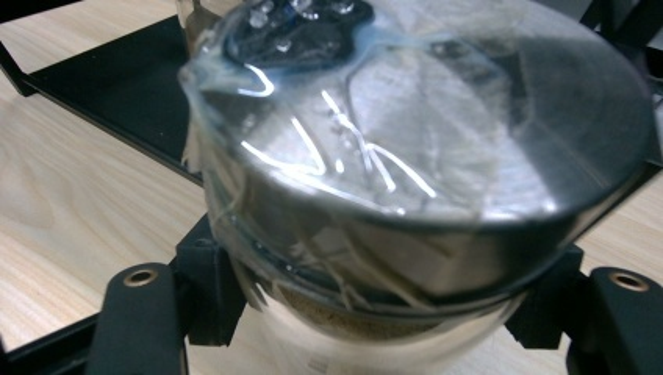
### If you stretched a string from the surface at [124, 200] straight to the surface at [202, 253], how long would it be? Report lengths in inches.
Somewhere around 8.8 in.

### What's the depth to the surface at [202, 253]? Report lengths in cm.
Roughly 7.1 cm from the viewpoint.

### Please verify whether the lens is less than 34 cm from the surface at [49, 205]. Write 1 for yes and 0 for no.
1

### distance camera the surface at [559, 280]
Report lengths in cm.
7.2 cm or so.

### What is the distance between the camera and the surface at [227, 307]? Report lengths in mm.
It's 75 mm away.

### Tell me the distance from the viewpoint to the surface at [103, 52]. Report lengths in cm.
I'd say 38.1 cm.

